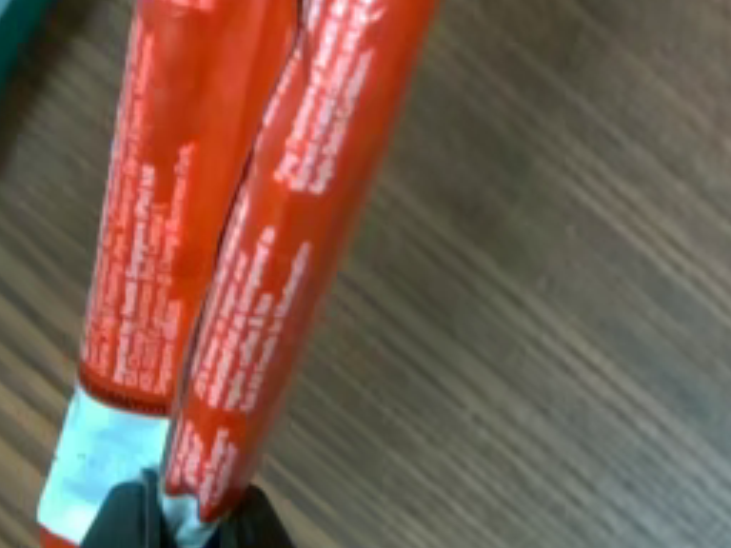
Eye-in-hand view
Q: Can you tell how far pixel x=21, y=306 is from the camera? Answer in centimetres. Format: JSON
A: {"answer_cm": 13.1}
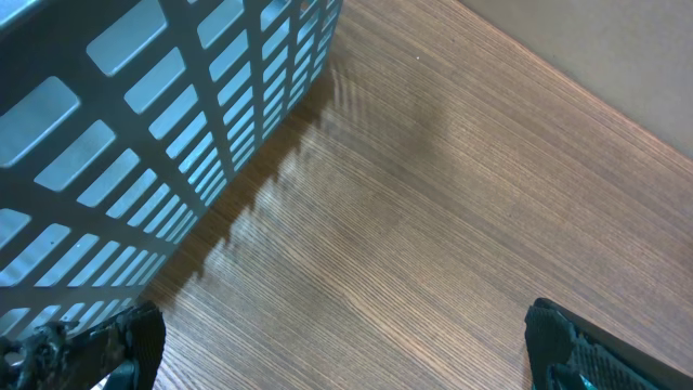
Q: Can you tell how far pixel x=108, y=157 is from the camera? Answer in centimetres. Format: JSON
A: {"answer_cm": 12.7}
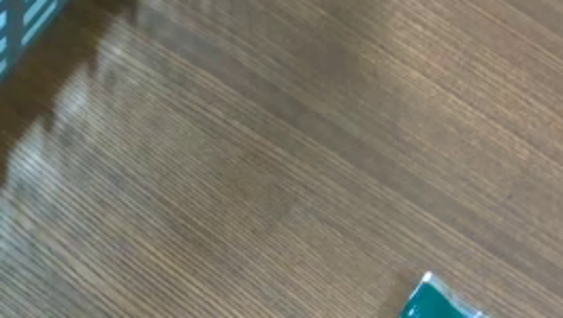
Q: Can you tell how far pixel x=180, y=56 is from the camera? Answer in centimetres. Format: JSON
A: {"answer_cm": 36.5}
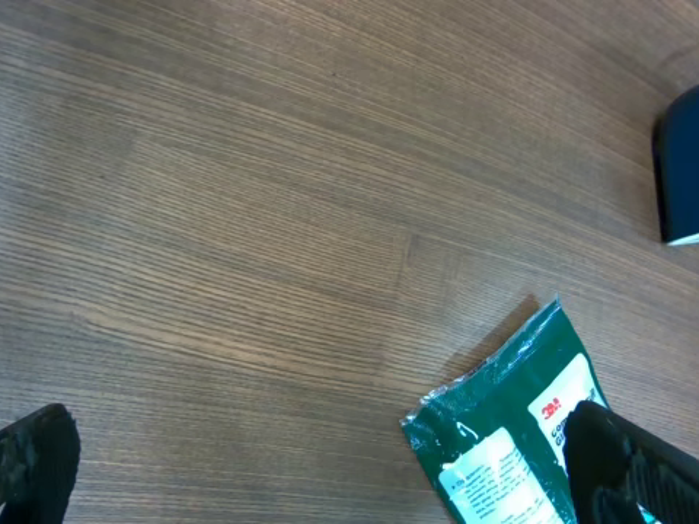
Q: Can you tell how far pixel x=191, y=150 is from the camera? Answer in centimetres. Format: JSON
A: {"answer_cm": 24.4}
